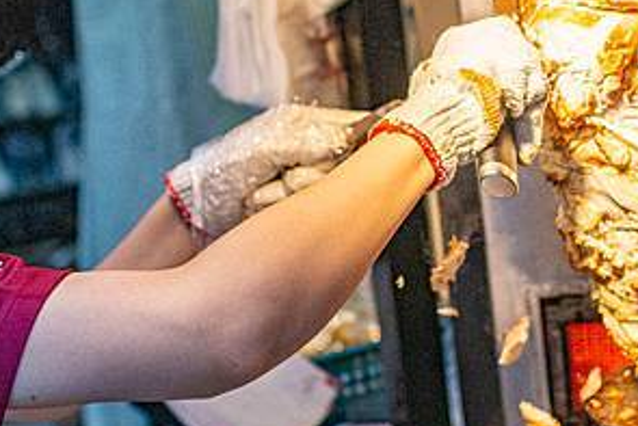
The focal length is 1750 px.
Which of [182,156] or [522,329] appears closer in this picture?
[522,329]

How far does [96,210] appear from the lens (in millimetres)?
3915

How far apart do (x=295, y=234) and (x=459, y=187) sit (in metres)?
1.34

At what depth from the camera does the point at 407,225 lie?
3.62m

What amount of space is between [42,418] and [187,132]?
2.33 feet

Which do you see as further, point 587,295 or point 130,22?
point 130,22

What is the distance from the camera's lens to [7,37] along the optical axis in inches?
147

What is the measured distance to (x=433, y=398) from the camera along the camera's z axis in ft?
12.5

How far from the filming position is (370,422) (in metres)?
4.05

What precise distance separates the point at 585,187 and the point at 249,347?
0.74 m

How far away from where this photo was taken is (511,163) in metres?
2.50

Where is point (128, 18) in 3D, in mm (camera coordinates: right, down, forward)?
(-418, -428, 3862)

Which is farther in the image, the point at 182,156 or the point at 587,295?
the point at 182,156

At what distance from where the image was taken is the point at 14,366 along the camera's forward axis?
6.48 ft

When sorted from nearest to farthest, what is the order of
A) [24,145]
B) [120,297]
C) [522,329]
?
[120,297], [522,329], [24,145]

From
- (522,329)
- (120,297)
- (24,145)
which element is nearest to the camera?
(120,297)

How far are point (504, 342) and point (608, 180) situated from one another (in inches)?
31.3

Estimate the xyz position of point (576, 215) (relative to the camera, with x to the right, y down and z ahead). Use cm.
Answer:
(38, 0, 257)

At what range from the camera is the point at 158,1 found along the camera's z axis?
386 cm

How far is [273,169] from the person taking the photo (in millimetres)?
2716

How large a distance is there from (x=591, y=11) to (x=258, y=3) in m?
1.31

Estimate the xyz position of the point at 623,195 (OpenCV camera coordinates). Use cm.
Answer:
(44, -2, 249)

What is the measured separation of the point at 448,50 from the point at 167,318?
27.4 inches
